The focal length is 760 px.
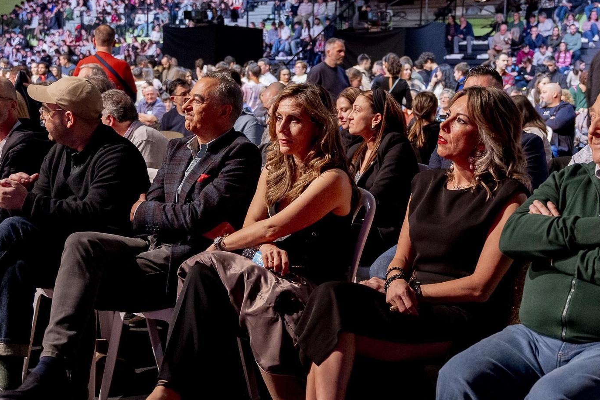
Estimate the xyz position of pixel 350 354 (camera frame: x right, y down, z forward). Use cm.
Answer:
(14, 42, 203)

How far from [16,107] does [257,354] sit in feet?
6.48

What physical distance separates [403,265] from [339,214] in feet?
0.94

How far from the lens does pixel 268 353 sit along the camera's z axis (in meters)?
2.22

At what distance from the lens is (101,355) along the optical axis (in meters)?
3.18

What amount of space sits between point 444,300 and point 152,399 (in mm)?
935

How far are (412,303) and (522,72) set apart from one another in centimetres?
1102

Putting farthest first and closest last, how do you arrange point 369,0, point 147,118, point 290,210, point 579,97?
point 369,0
point 579,97
point 147,118
point 290,210

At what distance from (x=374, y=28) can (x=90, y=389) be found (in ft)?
45.9

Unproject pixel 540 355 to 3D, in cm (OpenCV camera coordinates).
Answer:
(61, 40, 194)

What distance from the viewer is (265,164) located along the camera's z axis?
9.18ft

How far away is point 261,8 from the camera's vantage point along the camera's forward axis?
19.6 meters

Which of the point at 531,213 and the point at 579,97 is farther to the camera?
the point at 579,97

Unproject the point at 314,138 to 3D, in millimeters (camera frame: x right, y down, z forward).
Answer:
(49, -210, 2597)

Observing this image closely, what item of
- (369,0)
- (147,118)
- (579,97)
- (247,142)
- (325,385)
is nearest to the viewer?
(325,385)

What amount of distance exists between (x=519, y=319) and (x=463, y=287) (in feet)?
0.64

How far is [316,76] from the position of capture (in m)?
6.86

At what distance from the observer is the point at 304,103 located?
2559 mm

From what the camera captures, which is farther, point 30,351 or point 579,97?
point 579,97

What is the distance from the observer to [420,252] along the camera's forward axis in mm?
2318

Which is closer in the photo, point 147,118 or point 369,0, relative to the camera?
point 147,118

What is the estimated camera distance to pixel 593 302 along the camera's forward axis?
6.20 ft

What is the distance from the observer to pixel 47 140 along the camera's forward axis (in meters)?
3.39
